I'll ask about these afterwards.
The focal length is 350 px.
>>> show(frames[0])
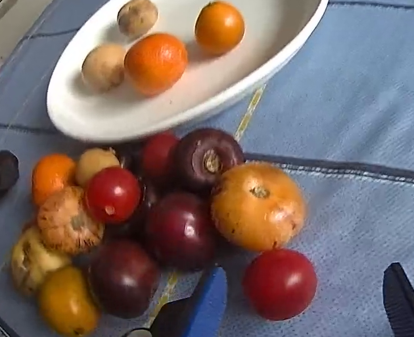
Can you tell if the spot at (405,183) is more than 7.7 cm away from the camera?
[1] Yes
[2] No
1
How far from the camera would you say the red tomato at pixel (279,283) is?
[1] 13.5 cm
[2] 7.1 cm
1
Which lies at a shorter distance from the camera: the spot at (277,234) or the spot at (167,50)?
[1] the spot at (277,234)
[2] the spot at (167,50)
1
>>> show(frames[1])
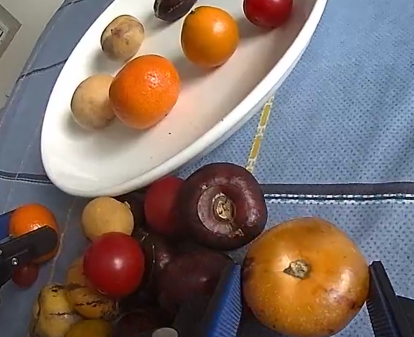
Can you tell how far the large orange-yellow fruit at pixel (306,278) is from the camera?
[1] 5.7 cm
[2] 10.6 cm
2
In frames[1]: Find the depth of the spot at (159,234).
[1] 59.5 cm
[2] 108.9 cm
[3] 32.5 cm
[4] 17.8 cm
4
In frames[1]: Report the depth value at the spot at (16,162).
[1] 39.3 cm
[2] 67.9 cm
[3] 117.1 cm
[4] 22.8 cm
1
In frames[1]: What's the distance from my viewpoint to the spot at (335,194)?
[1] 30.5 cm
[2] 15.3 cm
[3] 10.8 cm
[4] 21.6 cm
2
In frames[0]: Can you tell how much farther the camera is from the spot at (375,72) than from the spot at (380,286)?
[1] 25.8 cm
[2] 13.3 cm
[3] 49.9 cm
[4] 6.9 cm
4
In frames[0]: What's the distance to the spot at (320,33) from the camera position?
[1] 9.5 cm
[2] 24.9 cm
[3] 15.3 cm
2
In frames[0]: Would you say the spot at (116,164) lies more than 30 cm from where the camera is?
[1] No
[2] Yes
1
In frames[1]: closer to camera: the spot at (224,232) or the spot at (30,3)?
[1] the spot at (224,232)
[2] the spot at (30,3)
1
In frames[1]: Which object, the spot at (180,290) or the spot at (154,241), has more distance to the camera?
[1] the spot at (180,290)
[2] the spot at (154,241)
2
